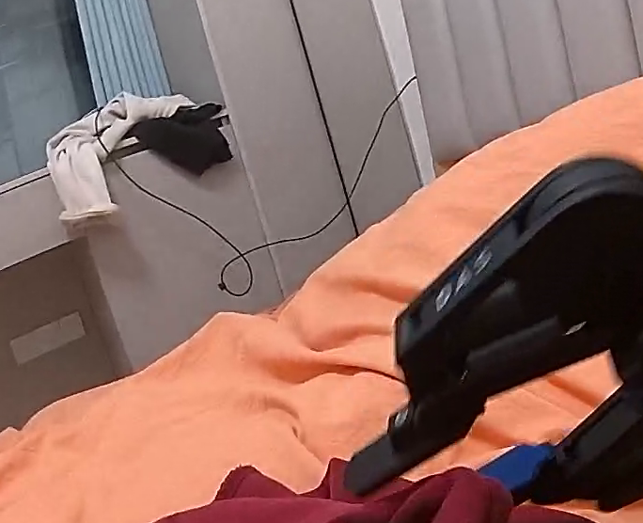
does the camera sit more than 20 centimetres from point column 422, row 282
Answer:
yep
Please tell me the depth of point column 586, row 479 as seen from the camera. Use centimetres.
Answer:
around 21.1 centimetres
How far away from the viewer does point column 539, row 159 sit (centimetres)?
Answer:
around 60.4 centimetres
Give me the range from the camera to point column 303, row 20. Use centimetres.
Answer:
around 203.8 centimetres
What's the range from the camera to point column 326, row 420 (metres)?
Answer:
around 0.426 metres
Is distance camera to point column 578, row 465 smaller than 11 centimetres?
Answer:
nope
